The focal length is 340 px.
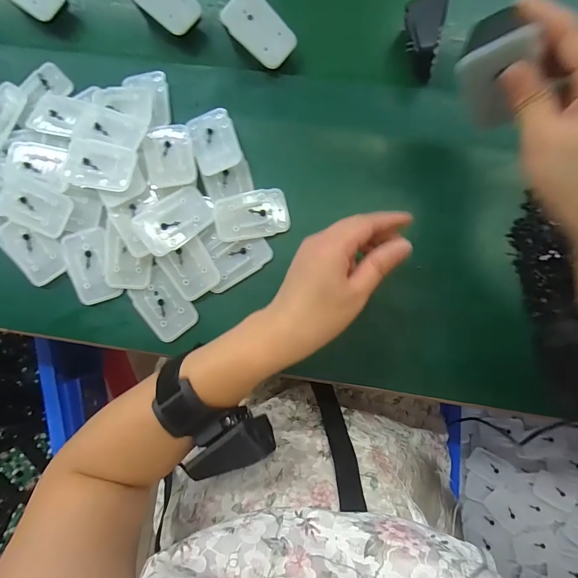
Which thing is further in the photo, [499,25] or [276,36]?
[276,36]

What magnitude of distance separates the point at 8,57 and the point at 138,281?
0.265 m

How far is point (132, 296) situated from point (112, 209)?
83 millimetres

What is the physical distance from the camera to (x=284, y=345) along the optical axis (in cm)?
22.5

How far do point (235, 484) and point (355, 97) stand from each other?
16.02 inches

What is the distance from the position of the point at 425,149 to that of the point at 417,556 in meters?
0.359

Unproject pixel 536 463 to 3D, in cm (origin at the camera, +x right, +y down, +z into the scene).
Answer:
(40.6, 28.6, 55.0)

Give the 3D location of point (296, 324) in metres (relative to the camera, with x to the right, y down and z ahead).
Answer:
(0.005, 0.023, 0.221)

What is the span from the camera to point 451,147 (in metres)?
0.350

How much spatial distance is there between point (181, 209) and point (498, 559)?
69.8cm

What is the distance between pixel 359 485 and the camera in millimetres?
298

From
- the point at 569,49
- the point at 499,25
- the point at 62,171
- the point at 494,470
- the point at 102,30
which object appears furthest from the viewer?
the point at 494,470

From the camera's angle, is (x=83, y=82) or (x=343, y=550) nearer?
(x=343, y=550)

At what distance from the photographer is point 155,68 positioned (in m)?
0.342

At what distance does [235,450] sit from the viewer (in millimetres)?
240

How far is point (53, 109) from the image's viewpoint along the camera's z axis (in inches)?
12.87

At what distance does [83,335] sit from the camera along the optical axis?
0.315 meters

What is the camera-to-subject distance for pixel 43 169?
1.036ft

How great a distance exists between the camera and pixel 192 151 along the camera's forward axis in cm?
32.3

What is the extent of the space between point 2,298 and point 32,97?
0.203 m

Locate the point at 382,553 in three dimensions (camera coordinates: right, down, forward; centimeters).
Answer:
(5.7, 16.1, 20.4)

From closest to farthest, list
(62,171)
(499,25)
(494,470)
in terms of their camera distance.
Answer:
(499,25)
(62,171)
(494,470)

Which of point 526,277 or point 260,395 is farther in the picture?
point 260,395
